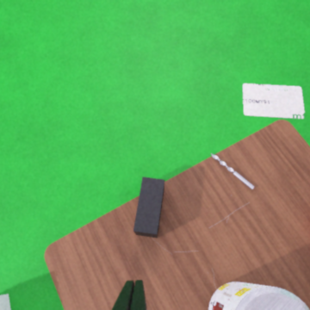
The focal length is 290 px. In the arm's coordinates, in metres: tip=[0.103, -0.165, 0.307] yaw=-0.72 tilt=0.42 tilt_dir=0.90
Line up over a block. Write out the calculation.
Block: pixel (149, 207)
Spot straight below the gripper: (150, 280)
Offset right in the image ~ 0.002 m
Offset up in the image ~ 0.077 m
Image right, in the arm's axes = (cos(yaw), sin(yaw)) = (cos(-0.72), sin(-0.72)) = (0.752, -0.659)
Image up, in the arm's axes = (-sin(yaw), cos(yaw)) = (0.659, 0.752)
Move = offset right * image right + offset up * image up = 0.002 * (0.752, -0.659) + 0.077 * (0.659, 0.752) = (0.052, 0.057) m
Target = tip + move = (0.103, -0.165) + (0.052, 0.057) = (0.155, -0.108) m
Length of the move = sqrt(0.052**2 + 0.057**2) = 0.077 m
Lined up before the move (within 0.02 m)? 0.077 >= 0.02, so no
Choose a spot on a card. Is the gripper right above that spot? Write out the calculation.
Card: pixel (273, 101)
Spot straight below the gripper: (150, 280)
Offset right in the image ~ 0.183 m
Offset up in the image ~ 0.237 m
Image right, in the arm's axes = (cos(yaw), sin(yaw)) = (cos(-0.72), sin(-0.72)) = (0.752, -0.659)
Image up, in the arm's axes = (-sin(yaw), cos(yaw)) = (0.659, 0.752)
Move = offset right * image right + offset up * image up = 0.183 * (0.752, -0.659) + 0.237 * (0.659, 0.752) = (0.294, 0.058) m
Target = tip + move = (0.103, -0.165) + (0.294, 0.058) = (0.397, -0.107) m
Length of the move = sqrt(0.294**2 + 0.058**2) = 0.300 m
Lined up (within 0.02 m)? 0.300 >= 0.02, so no
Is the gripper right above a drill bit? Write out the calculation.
Drill bit: pixel (234, 172)
Spot straight below the gripper: (150, 280)
Offset right in the image ~ 0.113 m
Offset up in the image ~ 0.128 m
Image right, in the arm's axes = (cos(yaw), sin(yaw)) = (cos(-0.72), sin(-0.72)) = (0.752, -0.659)
Image up, in the arm's axes = (-sin(yaw), cos(yaw)) = (0.659, 0.752)
Move = offset right * image right + offset up * image up = 0.113 * (0.752, -0.659) + 0.128 * (0.659, 0.752) = (0.169, 0.022) m
Target = tip + move = (0.103, -0.165) + (0.169, 0.022) = (0.272, -0.143) m
Length of the move = sqrt(0.169**2 + 0.022**2) = 0.170 m
Lined up (within 0.02 m)? 0.170 >= 0.02, so no
